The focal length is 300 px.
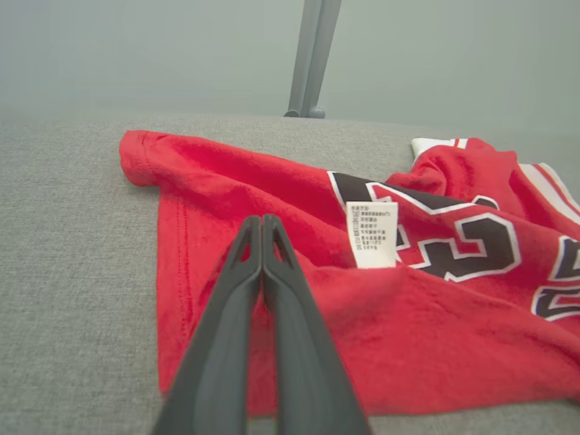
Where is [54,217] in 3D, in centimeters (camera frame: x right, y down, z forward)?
(-15.0, 0.0, 17.0)

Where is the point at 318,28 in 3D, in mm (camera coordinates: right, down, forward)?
(54, -362, 559)

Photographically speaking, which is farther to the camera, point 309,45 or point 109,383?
point 309,45

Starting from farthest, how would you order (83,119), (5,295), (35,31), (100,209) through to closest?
(35,31) → (83,119) → (100,209) → (5,295)

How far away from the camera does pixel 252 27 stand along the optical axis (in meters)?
0.527

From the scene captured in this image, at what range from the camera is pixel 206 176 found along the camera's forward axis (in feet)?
0.621

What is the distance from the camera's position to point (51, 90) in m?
0.512

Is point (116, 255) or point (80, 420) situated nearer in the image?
point (80, 420)

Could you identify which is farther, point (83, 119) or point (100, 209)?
point (83, 119)

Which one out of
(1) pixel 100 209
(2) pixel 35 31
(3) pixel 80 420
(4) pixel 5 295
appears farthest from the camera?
(2) pixel 35 31

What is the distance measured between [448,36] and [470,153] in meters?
0.542

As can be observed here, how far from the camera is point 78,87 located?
52.3 centimetres

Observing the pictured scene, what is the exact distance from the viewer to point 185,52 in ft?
1.730

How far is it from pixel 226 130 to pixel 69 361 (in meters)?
0.234

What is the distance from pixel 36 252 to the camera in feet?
0.494

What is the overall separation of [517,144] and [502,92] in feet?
1.535

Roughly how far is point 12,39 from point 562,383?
79.3cm

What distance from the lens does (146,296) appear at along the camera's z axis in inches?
5.74

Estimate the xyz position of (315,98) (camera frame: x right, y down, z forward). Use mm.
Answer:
(56, -265, 659)

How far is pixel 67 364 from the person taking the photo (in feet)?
0.386

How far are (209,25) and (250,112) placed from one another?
18.8cm

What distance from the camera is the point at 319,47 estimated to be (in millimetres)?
586

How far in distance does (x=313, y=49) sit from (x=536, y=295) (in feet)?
1.844
